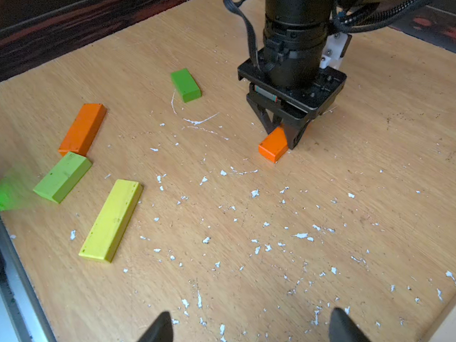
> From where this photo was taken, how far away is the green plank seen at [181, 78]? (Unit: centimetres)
39.9
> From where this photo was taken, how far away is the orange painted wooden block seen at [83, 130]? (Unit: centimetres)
34.0
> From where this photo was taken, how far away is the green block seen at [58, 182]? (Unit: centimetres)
29.7
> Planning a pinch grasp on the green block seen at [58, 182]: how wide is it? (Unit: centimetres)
3.5
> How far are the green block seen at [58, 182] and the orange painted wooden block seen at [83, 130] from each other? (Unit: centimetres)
8.0
